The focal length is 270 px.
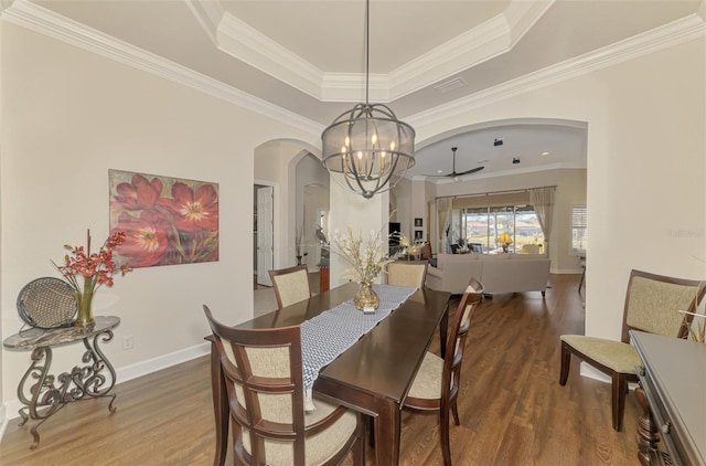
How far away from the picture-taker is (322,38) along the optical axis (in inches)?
99.7

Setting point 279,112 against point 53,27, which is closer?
point 53,27

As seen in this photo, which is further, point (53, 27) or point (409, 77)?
point (409, 77)

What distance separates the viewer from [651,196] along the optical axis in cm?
217

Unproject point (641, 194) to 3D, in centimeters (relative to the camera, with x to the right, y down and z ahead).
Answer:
(235, -31, 221)

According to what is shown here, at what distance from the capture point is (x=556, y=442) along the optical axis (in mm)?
1735

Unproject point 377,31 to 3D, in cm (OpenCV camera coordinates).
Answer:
(22, -181, 245)

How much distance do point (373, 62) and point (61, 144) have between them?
9.26 ft

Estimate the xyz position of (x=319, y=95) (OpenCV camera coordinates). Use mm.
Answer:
(-396, -1618, 3205)

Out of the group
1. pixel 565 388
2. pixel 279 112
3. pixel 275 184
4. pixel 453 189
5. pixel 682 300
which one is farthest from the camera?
pixel 453 189

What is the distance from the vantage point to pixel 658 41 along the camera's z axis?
212 cm

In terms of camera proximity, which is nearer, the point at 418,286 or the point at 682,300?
the point at 682,300

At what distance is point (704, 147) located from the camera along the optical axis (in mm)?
1979

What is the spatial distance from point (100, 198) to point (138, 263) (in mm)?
613

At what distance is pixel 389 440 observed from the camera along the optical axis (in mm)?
1045

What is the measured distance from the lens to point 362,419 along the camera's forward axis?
1.34 m

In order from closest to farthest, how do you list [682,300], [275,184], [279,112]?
1. [682,300]
2. [279,112]
3. [275,184]

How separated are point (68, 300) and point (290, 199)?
4.11 metres

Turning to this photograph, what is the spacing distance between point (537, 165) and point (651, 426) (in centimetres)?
790

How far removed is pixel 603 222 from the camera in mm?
2387

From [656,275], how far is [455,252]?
20.9ft

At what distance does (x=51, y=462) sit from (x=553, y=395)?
11.3ft

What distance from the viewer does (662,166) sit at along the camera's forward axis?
6.98ft
